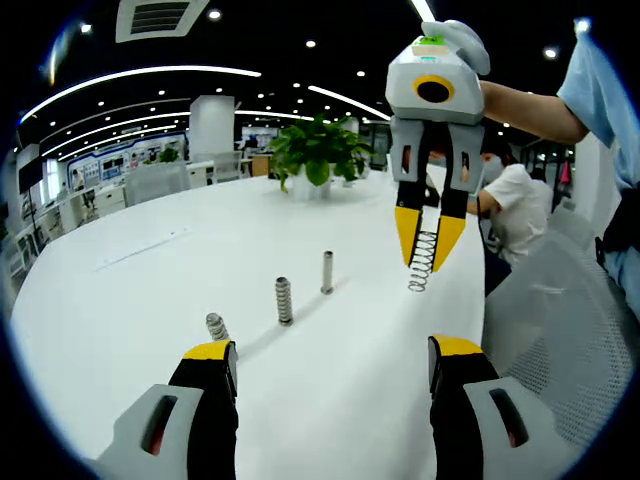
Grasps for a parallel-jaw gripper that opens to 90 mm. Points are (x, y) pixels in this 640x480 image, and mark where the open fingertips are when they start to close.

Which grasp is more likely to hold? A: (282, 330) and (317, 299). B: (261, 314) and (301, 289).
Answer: B

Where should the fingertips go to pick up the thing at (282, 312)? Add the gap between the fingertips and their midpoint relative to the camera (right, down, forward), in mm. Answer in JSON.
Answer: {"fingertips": [[271, 316], [295, 290]], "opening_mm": 50, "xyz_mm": [-48, 64, 220]}

